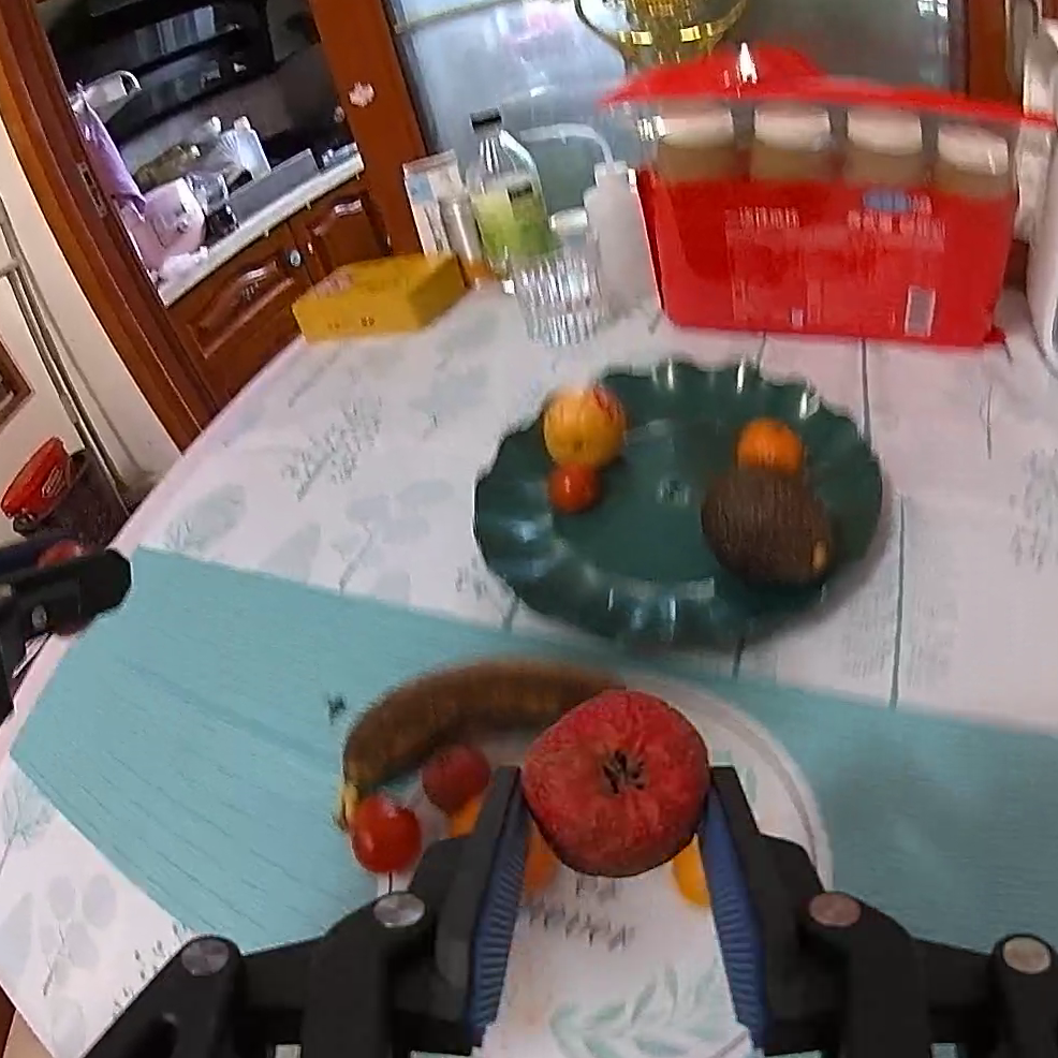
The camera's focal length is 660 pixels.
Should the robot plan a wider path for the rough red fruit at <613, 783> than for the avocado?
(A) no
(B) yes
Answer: A
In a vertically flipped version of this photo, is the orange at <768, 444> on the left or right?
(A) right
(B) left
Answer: A
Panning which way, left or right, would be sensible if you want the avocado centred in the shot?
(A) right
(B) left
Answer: A
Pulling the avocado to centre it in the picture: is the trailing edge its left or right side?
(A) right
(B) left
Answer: A
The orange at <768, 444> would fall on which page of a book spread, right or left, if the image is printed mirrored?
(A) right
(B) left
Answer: B
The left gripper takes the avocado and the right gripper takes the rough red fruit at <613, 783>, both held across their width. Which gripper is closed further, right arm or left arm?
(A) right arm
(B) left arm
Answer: A
